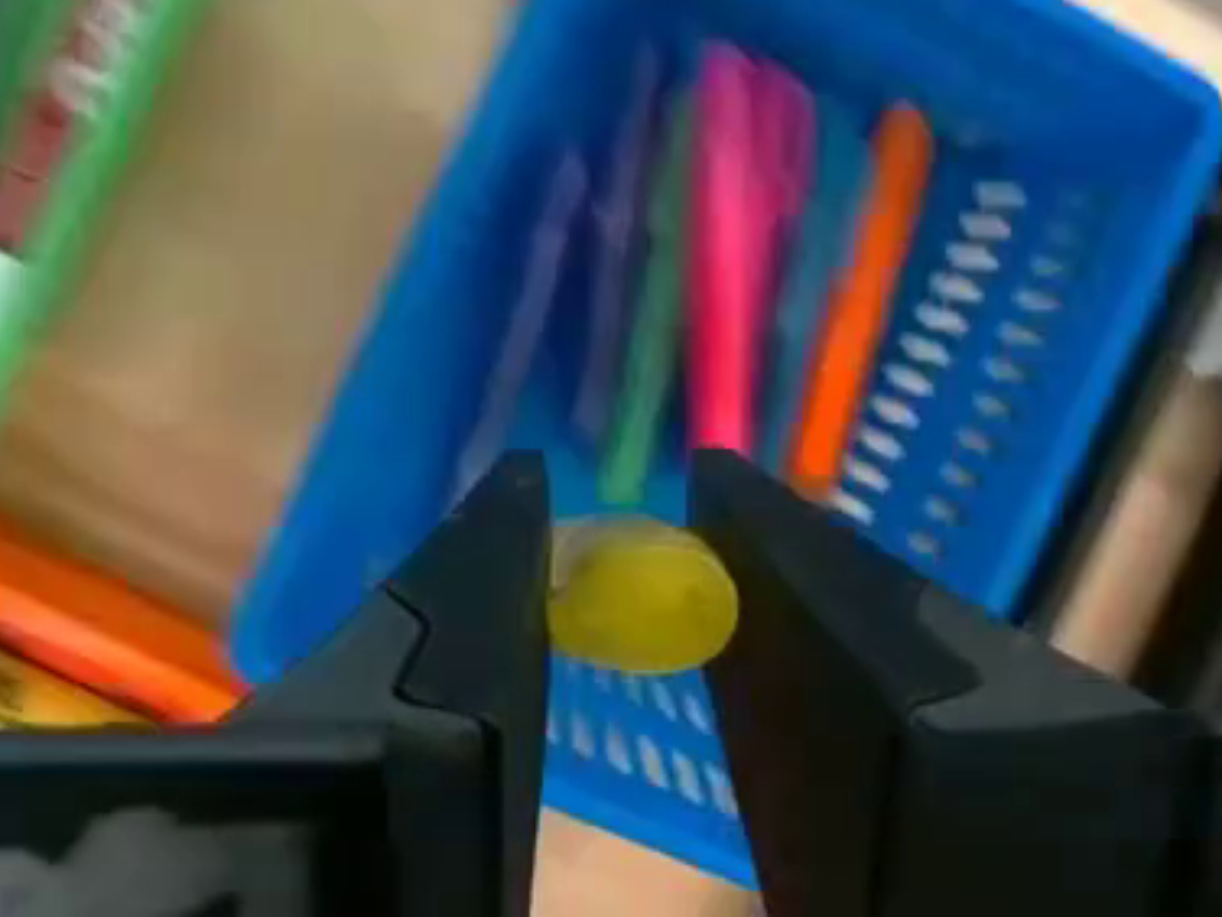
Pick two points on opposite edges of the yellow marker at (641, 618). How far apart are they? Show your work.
Real size ≈ 1.3 cm
Endpoints: (641, 518), (641, 674)
Size in the image = 674 − 518 = 156 px
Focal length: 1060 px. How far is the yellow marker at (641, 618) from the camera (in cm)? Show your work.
Depth = focal length × real size ÷ size in the image = 1060 × 1.3 ÷ 156 = 8.8 cm
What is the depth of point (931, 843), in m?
0.058
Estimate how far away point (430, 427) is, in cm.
19.2
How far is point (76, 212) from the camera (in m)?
0.154
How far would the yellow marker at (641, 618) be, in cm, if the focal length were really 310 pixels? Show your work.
Depth = focal length × real size ÷ size in the image = 310 × 1.3 ÷ 156 = 2.6 cm
